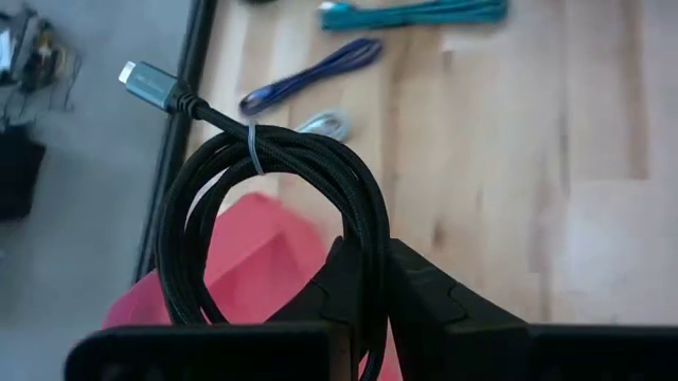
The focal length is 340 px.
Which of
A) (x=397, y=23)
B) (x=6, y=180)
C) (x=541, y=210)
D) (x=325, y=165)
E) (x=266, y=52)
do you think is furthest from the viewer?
(x=6, y=180)

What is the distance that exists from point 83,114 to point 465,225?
2.434m

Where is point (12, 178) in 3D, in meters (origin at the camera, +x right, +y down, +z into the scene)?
(-1.890, -0.088, 1.947)

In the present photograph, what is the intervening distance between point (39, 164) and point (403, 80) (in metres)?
2.594

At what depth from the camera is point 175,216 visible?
108 mm

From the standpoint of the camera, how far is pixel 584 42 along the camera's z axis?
24.4 cm

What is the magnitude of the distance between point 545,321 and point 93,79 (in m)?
2.552

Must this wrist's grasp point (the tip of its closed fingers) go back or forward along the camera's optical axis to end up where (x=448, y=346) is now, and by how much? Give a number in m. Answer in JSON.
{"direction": "back", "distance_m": 0.055}

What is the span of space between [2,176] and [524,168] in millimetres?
2633

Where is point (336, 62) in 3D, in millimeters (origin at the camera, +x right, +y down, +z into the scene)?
(-5, -121, 317)

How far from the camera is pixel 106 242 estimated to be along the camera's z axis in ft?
5.520

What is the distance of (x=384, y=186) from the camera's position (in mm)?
280

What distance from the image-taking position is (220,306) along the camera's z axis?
0.317 meters

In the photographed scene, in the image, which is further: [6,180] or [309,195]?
[6,180]

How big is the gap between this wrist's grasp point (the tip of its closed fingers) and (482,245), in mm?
160

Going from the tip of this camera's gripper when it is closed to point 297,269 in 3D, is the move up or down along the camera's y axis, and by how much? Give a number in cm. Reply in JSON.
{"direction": "down", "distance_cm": 4.6}

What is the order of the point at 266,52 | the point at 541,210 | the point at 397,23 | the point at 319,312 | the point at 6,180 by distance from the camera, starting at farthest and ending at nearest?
the point at 6,180, the point at 266,52, the point at 397,23, the point at 541,210, the point at 319,312

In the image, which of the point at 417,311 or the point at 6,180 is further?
the point at 6,180

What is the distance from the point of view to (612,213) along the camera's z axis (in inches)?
8.48

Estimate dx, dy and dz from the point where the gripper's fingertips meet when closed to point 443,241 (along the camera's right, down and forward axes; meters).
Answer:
(0.064, 0.016, 0.143)

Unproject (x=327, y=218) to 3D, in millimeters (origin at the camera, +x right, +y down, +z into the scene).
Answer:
(-12, 21, 293)

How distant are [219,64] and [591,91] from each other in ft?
1.170

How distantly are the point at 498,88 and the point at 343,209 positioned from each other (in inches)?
8.47

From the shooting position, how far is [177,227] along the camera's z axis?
0.109 meters

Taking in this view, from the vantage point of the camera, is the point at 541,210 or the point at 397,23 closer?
the point at 541,210

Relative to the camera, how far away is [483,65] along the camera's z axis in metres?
0.269

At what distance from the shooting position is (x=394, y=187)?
0.276 m
